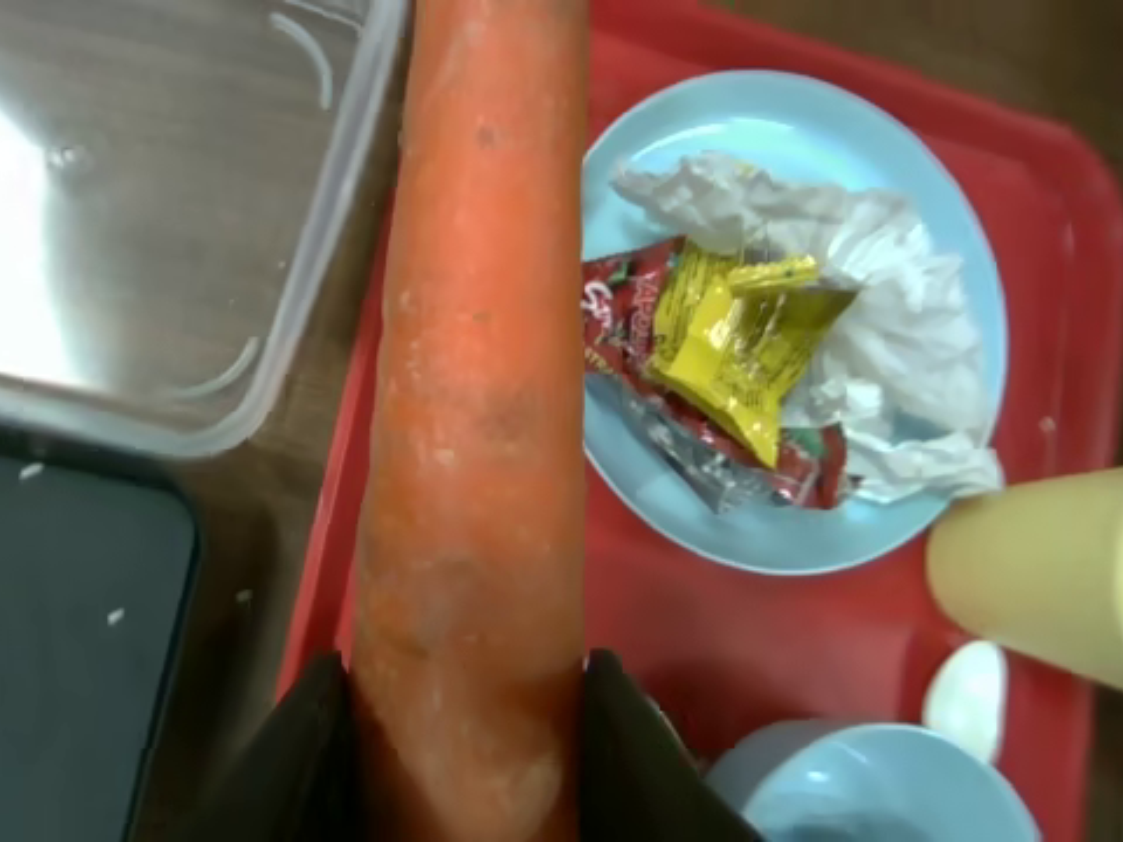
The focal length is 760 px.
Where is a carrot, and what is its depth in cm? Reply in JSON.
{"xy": [469, 527], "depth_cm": 8.4}
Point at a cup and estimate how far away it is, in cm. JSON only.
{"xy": [1077, 557], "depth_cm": 22.5}
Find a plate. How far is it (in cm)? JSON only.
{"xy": [777, 118], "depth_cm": 28.9}
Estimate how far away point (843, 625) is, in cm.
28.7
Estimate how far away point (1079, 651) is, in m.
0.233
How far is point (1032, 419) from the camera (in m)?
0.310
